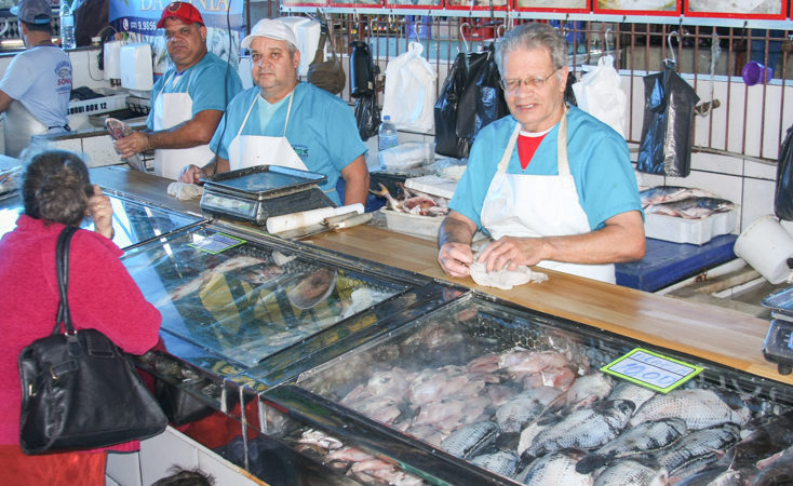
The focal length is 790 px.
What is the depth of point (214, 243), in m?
3.008
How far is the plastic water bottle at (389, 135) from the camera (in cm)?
591.0
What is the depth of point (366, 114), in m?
5.742
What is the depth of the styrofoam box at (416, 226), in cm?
327.2
